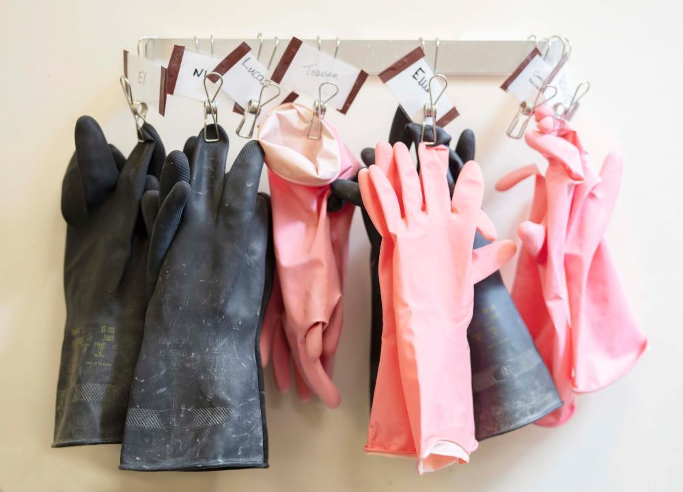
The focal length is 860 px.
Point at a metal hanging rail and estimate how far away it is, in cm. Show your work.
Position in the image: (373, 52)
Opposite edges: (138, 44), (542, 47)
Size in pixels = √((542 - 138)² + (47 - 44)²) = 404 px
Real size ≈ 44.0 cm
Depth = focal length · real size / size in pixels = 860 · 44.0 / 404 = 93.7 cm
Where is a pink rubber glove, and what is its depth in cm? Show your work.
Position in the image: (435, 294)
Opposite edges: (424, 146), (443, 466)
Size in pixels = √((443 - 424)² + (466 - 146)²) = 321 px
Real size ≈ 29.1 cm
Depth = focal length · real size / size in pixels = 860 · 29.1 / 321 = 78.0 cm
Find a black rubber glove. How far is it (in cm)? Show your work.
Position in the image: (202, 316)
Opposite edges: (191, 469), (221, 130)
Size in pixels = √((221 - 191)² + (469 - 130)²) = 340 px
Real size ≈ 31.4 cm
Depth = focal length · real size / size in pixels = 860 · 31.4 / 340 = 79.4 cm
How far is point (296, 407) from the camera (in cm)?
93.0
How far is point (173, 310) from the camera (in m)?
0.79
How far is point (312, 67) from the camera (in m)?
0.84
